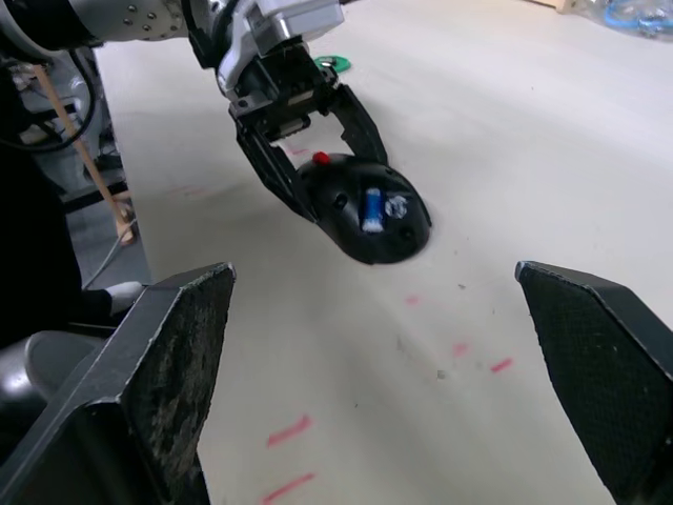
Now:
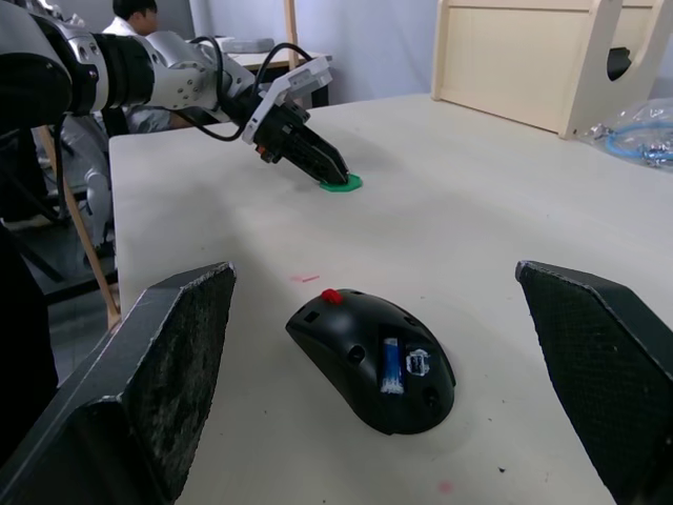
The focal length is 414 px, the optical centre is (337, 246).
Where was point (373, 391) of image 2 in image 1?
[356, 230]
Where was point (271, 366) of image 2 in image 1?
[270, 222]
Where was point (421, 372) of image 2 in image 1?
[399, 215]
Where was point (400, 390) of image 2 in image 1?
[379, 229]
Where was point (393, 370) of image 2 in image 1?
[374, 214]
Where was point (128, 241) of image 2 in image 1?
[129, 128]
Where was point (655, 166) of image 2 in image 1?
[651, 36]
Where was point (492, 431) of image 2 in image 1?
[458, 260]
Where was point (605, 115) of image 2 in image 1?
out of view
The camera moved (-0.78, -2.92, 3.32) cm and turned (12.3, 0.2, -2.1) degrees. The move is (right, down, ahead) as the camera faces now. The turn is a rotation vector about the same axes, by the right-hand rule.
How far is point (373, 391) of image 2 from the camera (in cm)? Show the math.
In image 1: (356, 230)
Lens distortion: small
Without the rotation = (356, 230) rotated by (-12.3, -0.2, 2.1) degrees = (354, 320)
Disparity in y = 320 - 391 = -71 px
Pixels from centre = 320 - 246 = 74 px
Depth = (focal length * move down - pixels from centre * move ahead) / disparity = (414 * (-2.92) - 74 * 3.32) / (-71) = (-1208.88 - 245.68) / (-71) = -1454.56 / (-71) = 20.5 cm
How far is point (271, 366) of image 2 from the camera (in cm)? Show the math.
In image 1: (270, 222)
Lens distortion: small
Without the rotation = (270, 222) rotated by (-12.3, -0.2, 2.1) degrees = (267, 309)
Disparity in y = 309 - 366 = -57 px
Pixels from centre = 309 - 246 = 63 px
Depth = (focal length * move down - pixels from centre * move ahead) / disparity = (414 * (-2.92) - 63 * 3.32) / (-57) = (-1208.88 - 209.16) / (-57) = -1418.04 / (-57) = 24.9 cm
